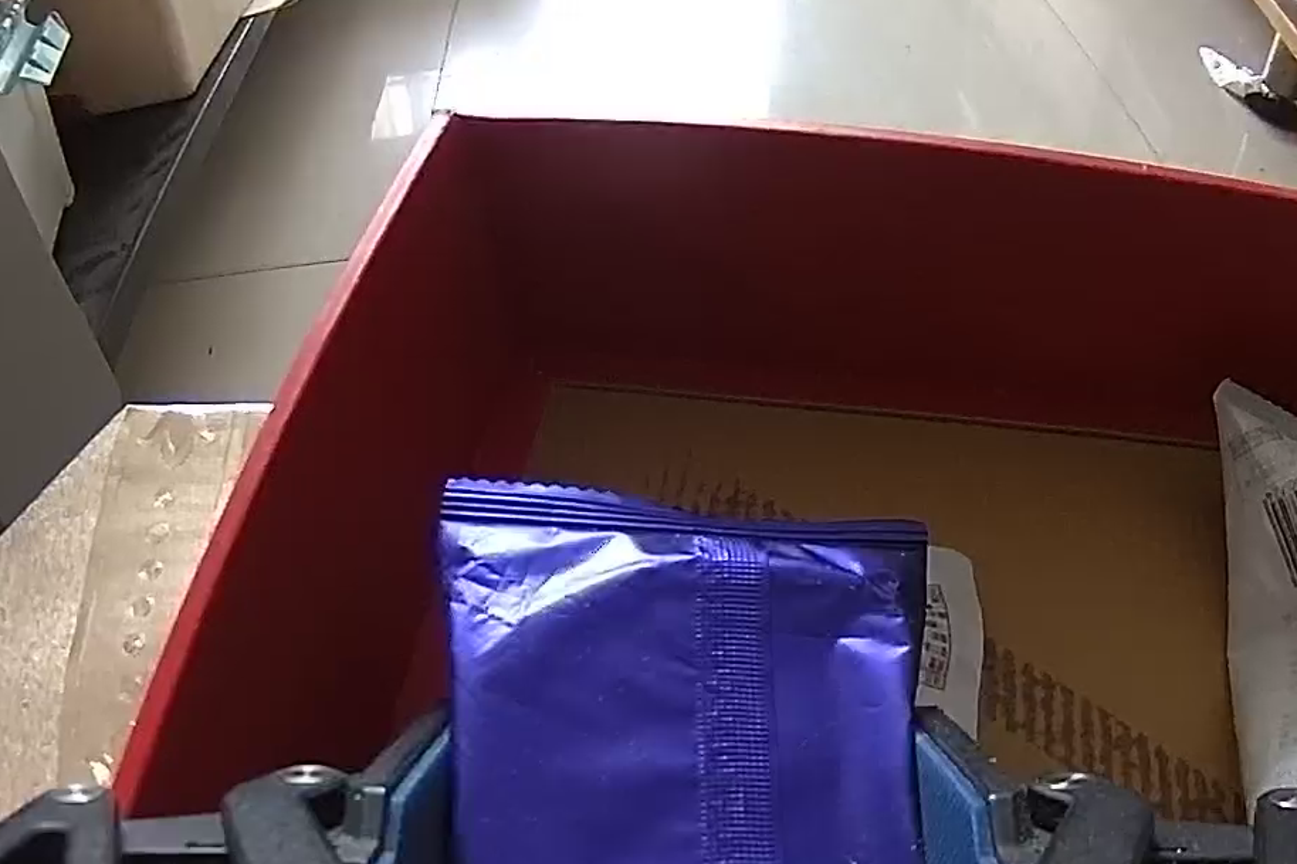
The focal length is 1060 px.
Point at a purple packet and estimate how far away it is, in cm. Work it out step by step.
Location: (687, 745)
Edges: (451, 755), (911, 758)
Size in the image = sqrt((911 - 451)^2 + (758 - 755)^2) = 460 px
Actual size ≈ 5.7 cm
Distance from the camera = focal length * actual size / size in the image = 1060 * 5.7 / 460 = 13.1 cm
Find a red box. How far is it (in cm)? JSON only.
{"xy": [1035, 263], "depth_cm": 19.9}
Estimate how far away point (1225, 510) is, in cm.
19.6
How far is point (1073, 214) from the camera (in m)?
0.190
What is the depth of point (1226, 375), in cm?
20.8
